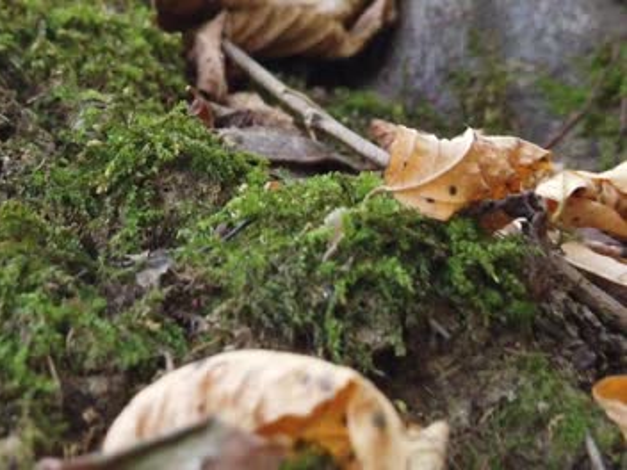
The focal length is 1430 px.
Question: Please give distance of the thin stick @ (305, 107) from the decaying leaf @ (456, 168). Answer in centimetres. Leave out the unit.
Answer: 14.0

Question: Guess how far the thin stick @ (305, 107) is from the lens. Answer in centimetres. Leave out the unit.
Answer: 48.0

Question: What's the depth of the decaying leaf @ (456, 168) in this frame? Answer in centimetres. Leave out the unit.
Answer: 34.6

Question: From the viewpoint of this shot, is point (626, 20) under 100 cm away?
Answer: Yep

